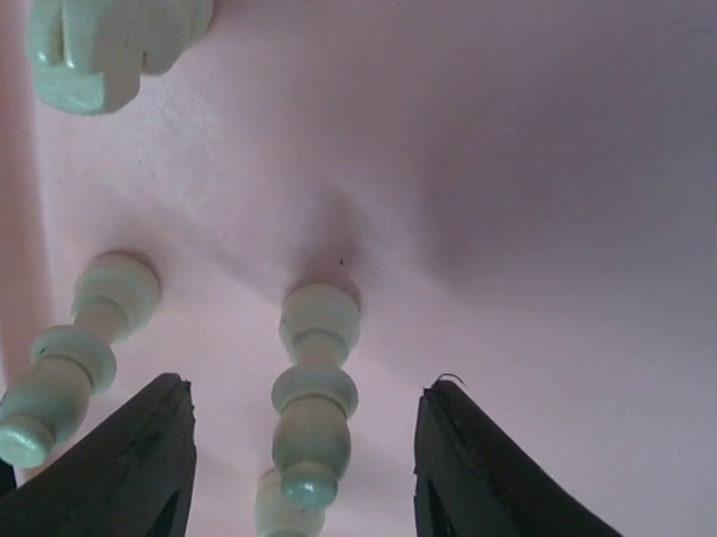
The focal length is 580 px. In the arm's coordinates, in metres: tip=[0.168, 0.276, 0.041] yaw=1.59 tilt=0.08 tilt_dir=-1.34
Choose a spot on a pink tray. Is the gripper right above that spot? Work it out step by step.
Pink tray: pixel (539, 75)
Where the gripper would land: (310, 410)
Offset right in the image ≈ 0.035 m
Offset up in the image ≈ 0.050 m
Image right, in the arm's axes = (cos(yaw), sin(yaw)) = (cos(1.59), sin(1.59)) = (-0.019, 1.000)
Image up, in the arm's axes = (-sin(yaw), cos(yaw)) = (-1.000, -0.019)
Move = offset right × image right + offset up × image up = 0.035 × (-0.019, 1.000) + 0.050 × (-1.000, -0.019) = (-0.051, 0.034) m
Target = tip + move = (0.168, 0.276) + (-0.051, 0.034) = (0.117, 0.310) m
Length of the move = √((-0.051)² + 0.034²) = 0.061 m
Lined up (within 0.02 m)? 0.061 ≥ 0.02, so no
